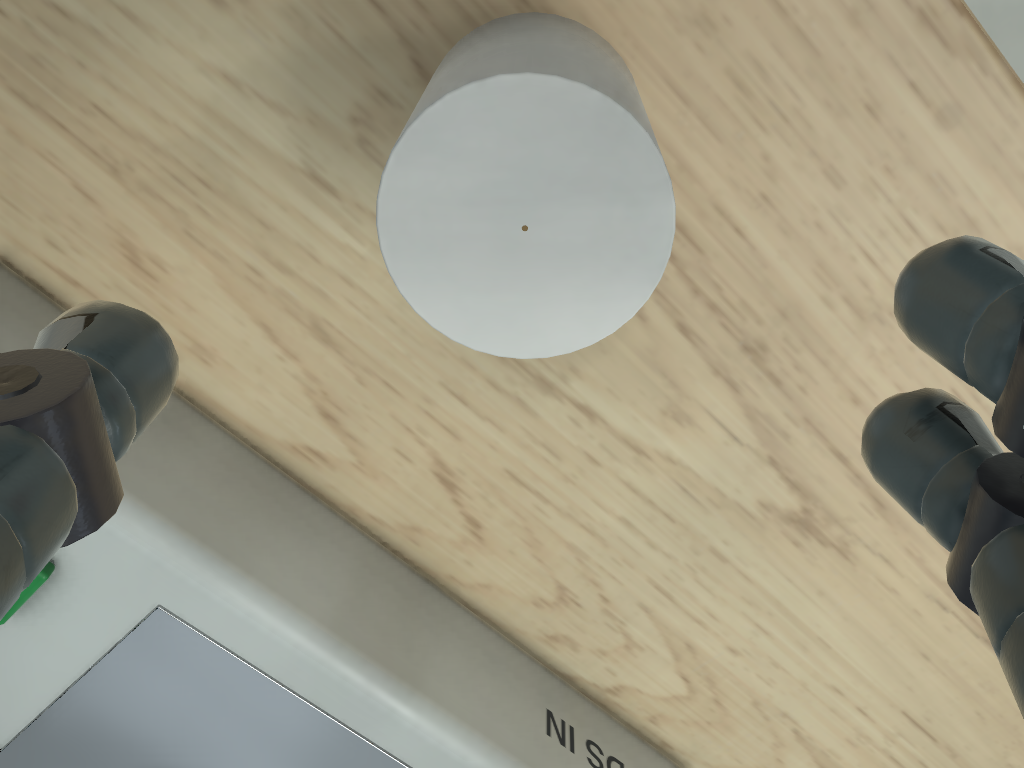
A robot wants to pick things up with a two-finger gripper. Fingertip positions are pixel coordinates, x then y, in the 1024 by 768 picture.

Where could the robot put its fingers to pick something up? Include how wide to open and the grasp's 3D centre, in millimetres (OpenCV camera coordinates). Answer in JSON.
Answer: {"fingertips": [[351, 164], [710, 188]], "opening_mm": 80, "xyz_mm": [4, -46, 200]}

